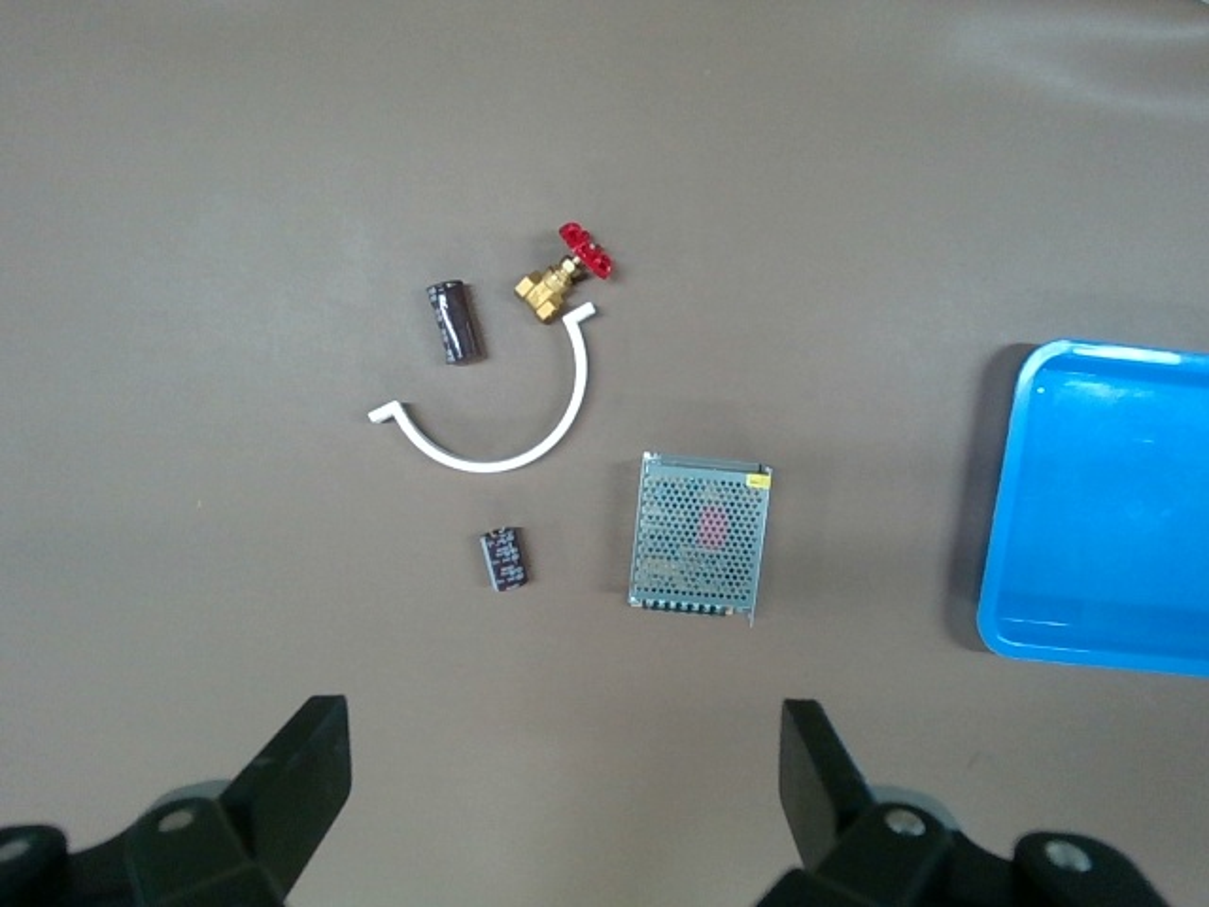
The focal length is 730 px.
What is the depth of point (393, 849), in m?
0.65
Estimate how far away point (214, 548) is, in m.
0.61
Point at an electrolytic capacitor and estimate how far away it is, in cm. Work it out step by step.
Pixel: (450, 301)
Edges: (445, 283), (466, 361)
Size in pixels = √((466 − 445)² + (361 − 283)²) = 81 px
Physical size ≈ 6.2 cm
Distance = focal length × physical size ÷ size in pixels = 730 × 6.2 ÷ 81 = 55.9 cm
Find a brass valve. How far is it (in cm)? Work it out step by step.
Pixel: (543, 288)
Edges: (530, 303), (594, 244)
Size in pixels = √((594 − 530)² + (303 − 244)²) = 87 px
Physical size ≈ 6.7 cm
Distance = focal length × physical size ÷ size in pixels = 730 × 6.7 ÷ 87 = 56.2 cm
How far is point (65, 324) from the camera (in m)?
0.59
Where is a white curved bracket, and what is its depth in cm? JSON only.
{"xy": [391, 410], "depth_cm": 57.9}
